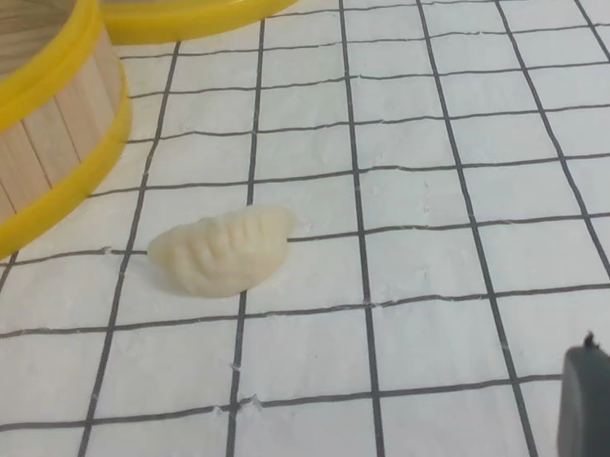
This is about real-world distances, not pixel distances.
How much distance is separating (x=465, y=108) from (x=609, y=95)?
7.2 centimetres

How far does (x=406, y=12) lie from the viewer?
43.6 centimetres

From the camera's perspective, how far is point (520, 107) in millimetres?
356

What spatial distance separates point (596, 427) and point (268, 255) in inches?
8.41

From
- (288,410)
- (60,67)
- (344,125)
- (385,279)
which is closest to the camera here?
(288,410)

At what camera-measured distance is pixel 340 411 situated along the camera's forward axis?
244 millimetres

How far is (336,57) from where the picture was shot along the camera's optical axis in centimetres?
40.8

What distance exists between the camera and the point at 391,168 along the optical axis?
0.332 m

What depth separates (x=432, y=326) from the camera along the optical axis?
0.867 ft

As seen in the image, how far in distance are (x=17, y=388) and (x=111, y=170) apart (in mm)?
120

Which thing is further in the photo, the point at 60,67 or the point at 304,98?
the point at 304,98

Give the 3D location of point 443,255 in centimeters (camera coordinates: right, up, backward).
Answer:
(5.5, -1.1, -28.9)

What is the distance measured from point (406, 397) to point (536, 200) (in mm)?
112

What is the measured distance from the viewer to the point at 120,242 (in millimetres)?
318

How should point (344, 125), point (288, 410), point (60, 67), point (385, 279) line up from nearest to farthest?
point (288, 410), point (385, 279), point (60, 67), point (344, 125)

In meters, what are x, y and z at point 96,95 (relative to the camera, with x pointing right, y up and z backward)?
(-0.092, 0.059, -0.342)

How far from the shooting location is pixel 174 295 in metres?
0.292

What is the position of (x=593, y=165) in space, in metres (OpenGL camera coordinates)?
(0.127, 0.028, -0.318)

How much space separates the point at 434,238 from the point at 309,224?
2.09 inches

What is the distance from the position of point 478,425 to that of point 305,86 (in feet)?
0.709

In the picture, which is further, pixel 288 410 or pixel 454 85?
pixel 454 85

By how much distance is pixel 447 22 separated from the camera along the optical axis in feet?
1.387
